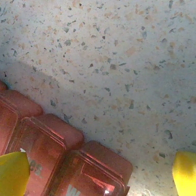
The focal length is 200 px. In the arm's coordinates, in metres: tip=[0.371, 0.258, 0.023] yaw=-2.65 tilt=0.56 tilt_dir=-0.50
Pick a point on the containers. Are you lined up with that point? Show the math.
Containers: pixel (29, 139)
Spot straight below the gripper: (100, 162)
Error right in the picture: about -0.032 m
Error up in the picture: about 0.010 m
Picture right, in the arm's axes = (cos(yaw), sin(yaw)) = (cos(-2.65), sin(-2.65)) = (-0.882, -0.472)
Picture up, in the arm's axes = (-sin(yaw), cos(yaw)) = (0.472, -0.882)
Move = error right * picture right + error up * picture up = -0.032 * (-0.882, -0.472) + 0.010 * (0.472, -0.882) = (0.033, 0.006) m
Goal = tip + move = (0.371, 0.258) + (0.033, 0.006) = (0.404, 0.264) m
Length of the move = sqrt(0.033^2 + 0.006^2) = 0.034 m
Lined up (within 0.02 m)? 0.034 >= 0.02, so no
